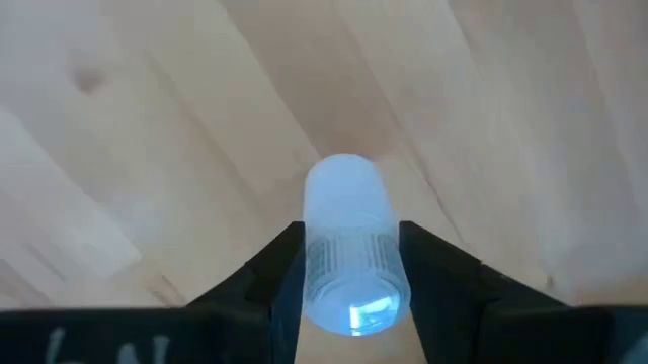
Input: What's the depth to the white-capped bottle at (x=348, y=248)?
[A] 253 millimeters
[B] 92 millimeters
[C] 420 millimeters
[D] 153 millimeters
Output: B
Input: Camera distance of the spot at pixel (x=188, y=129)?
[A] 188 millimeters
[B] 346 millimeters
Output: A
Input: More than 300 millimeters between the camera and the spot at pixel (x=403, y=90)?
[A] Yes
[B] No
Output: B
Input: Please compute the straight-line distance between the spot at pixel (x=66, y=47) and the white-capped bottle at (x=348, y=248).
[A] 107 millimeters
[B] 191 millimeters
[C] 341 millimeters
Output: B
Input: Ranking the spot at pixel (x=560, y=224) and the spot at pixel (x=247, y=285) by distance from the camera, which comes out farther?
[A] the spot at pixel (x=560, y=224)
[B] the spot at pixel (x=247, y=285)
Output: A
